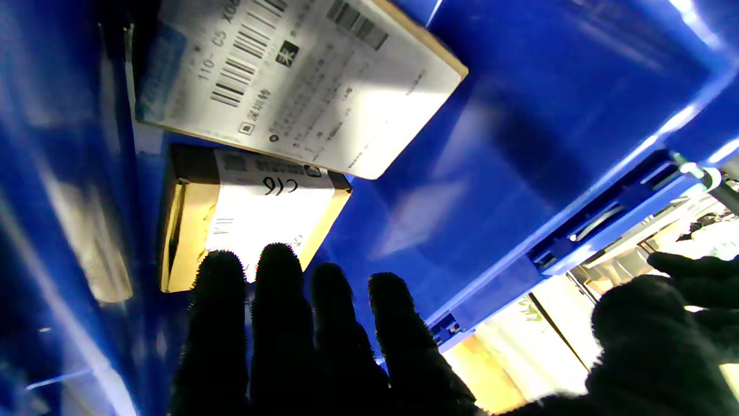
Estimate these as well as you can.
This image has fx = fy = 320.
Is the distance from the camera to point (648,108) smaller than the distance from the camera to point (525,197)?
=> Yes
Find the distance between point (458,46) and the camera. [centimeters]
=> 17.1 cm
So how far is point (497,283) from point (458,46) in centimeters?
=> 13.3 cm
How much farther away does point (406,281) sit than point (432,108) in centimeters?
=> 5.3 cm
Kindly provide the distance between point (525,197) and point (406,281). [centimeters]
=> 10.3 cm
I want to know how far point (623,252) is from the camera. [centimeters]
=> 213.0 cm
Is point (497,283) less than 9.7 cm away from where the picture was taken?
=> No
